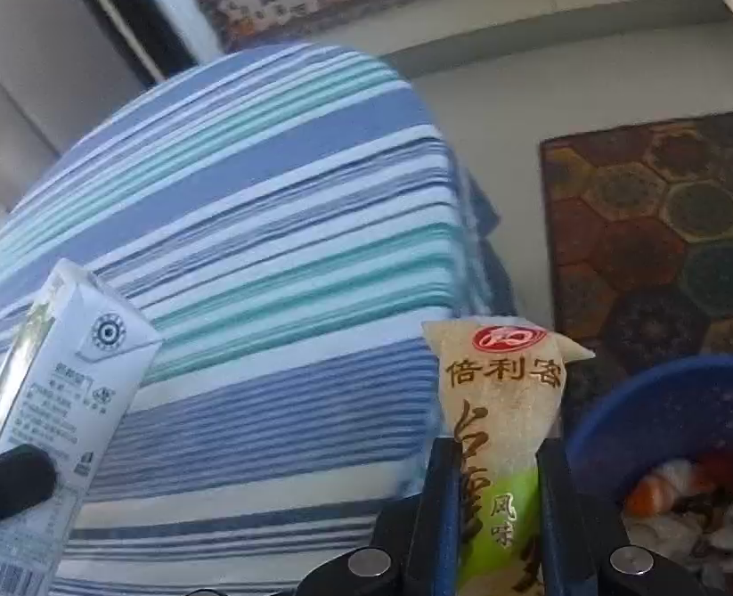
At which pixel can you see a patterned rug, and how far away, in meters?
(711, 224), 0.687 meters

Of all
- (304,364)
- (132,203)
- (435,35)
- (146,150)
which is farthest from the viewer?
(435,35)

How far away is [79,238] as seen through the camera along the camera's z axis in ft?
1.482

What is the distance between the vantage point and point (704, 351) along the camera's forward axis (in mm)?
599

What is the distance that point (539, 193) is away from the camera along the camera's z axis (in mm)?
856

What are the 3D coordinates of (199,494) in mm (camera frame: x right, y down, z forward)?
(-83, 90, 241)

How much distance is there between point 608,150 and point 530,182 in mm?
151

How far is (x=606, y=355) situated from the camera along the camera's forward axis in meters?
0.661

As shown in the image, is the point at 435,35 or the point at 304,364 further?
the point at 435,35

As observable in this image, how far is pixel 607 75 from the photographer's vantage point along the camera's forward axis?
3.131ft

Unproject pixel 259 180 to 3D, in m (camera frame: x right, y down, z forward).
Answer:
(-0.074, -0.079, 0.363)

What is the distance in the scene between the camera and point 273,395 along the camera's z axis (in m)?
0.253

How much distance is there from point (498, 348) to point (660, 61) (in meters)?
1.101

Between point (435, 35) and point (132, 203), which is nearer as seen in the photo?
point (132, 203)

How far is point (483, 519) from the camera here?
0.089 m

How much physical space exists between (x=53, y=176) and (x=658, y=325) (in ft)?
2.628

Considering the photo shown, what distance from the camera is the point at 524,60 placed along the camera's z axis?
1084mm

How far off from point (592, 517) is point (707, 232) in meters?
0.775
